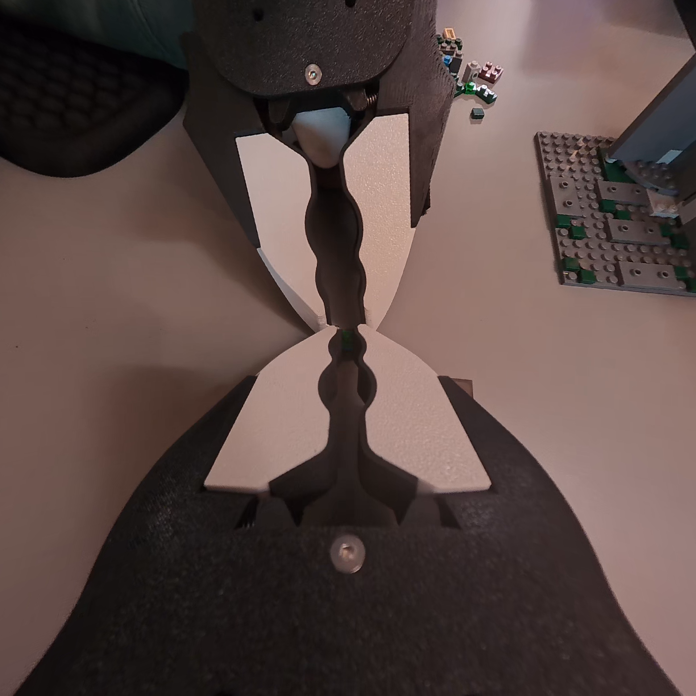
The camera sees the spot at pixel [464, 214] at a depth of 19.3cm.
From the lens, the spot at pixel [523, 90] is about 23.6cm away.
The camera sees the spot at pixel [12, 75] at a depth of 19.3cm.
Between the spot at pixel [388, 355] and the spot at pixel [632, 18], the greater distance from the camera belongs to the spot at pixel [632, 18].
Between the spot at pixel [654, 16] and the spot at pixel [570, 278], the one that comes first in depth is the spot at pixel [570, 278].
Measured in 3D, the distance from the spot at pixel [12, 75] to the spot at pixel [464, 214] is 31.3cm.
